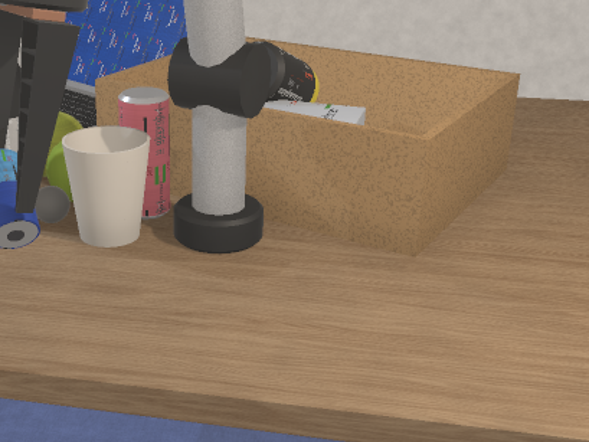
- the cup at 107,182 camera range: 839 mm
- the battery at 3,200 camera range: 562 mm
- the ball at 52,205 camera range: 901 mm
- the spot at 55,134 camera range: 1002 mm
- the spot at 422,65 camera range: 1128 mm
- the spot at 481,180 camera range: 1043 mm
